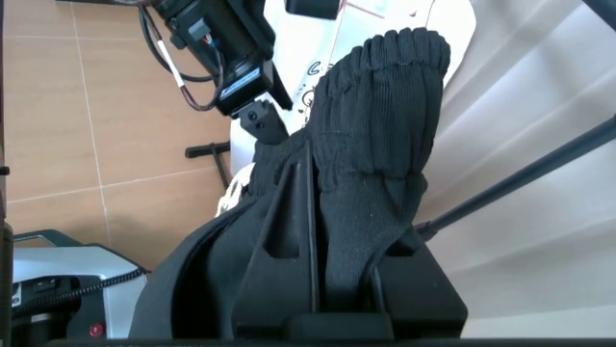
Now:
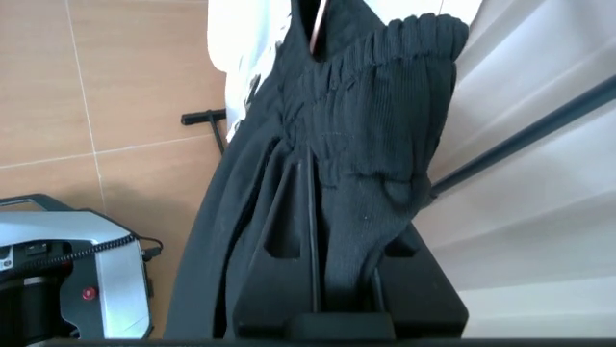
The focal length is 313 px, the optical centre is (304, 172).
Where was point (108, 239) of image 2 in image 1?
[116, 274]
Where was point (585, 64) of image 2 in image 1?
[565, 109]
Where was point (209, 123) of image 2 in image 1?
[212, 156]
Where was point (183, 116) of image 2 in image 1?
[187, 149]
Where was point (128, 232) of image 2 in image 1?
[136, 267]
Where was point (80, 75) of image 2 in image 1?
[89, 111]
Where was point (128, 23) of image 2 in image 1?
[136, 61]
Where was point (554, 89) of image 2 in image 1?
[540, 130]
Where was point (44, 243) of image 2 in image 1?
[53, 279]
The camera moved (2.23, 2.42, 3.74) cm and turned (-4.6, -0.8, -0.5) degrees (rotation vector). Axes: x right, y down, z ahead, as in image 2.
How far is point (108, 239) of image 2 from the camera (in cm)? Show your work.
Match in image 1: (116, 274)
Lens distortion: small
With the camera's turn undone = (116, 274) rotated by (4.6, 0.8, 0.5) degrees = (125, 245)
Parallax in x = 125 - 108 = 17 px
Pixels from centre = 125 - 304 = -179 px
Depth = (focal length * move right - pixels from centre * move ahead) / parallax = (313 * 2.23 - (-179) * 3.74) / 17 = (697.99 - (-669.46)) / 17 = 1367.45 / 17 = 80.4 cm
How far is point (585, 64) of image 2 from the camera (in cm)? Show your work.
Match in image 1: (565, 109)
Lens distortion: too large to triangulate
Depth by eye: about 51.8 cm
